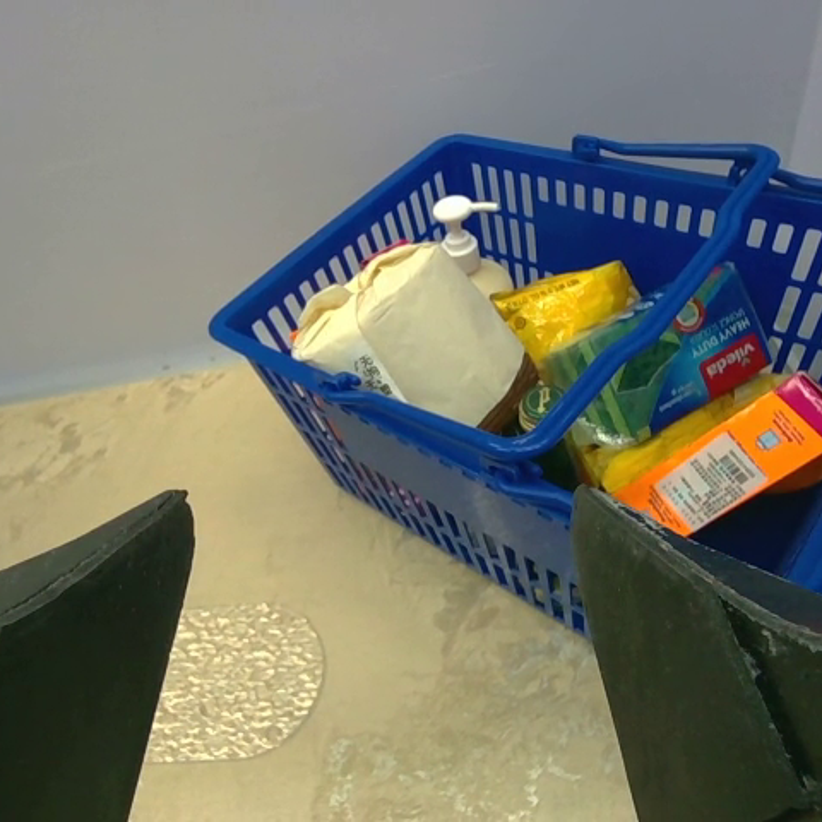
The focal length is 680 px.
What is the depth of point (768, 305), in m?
0.46
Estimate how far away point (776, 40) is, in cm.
53.9
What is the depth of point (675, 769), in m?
0.10
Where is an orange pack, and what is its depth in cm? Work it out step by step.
Location: (792, 427)
Edges: (714, 429), (756, 492)
Apparent size = √((756 - 714)² + (492 - 429)²) = 76 px
Actual size ≈ 4.0 cm
Depth = focal length · actual size / apparent size = 680 · 4.0 / 76 = 35.8 cm
